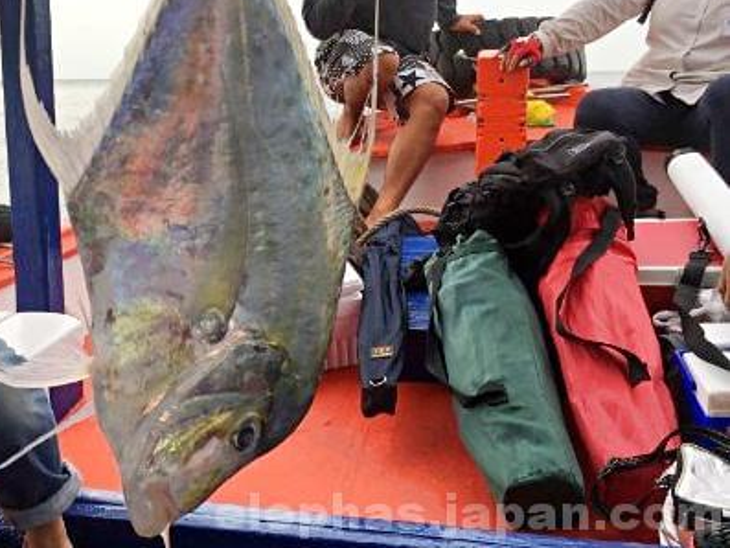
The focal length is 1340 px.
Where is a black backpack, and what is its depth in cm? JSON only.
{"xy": [545, 195], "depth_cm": 255.0}
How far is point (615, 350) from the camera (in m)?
2.269
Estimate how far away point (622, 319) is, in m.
2.358
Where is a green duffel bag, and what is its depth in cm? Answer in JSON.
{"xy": [501, 377], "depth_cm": 225.0}
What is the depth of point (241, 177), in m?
1.391
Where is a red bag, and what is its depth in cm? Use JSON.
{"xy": [605, 350], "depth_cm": 227.8}
